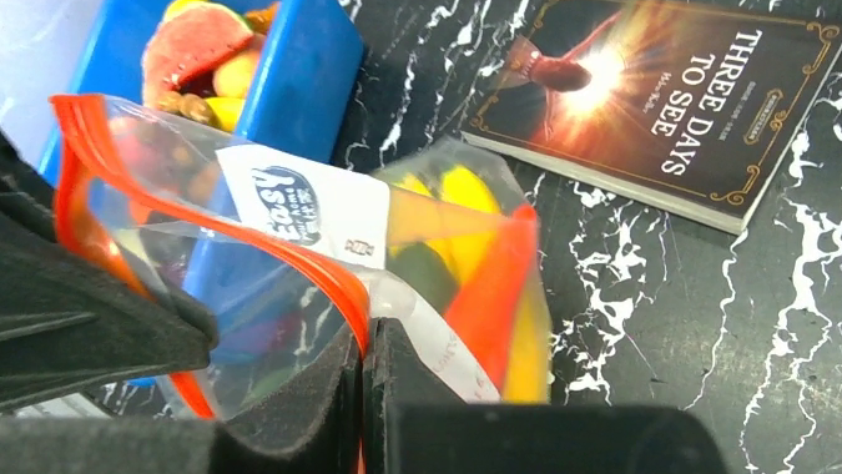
[request] The book length? Round it. Spell it out.
[reply] Twenty-one centimetres
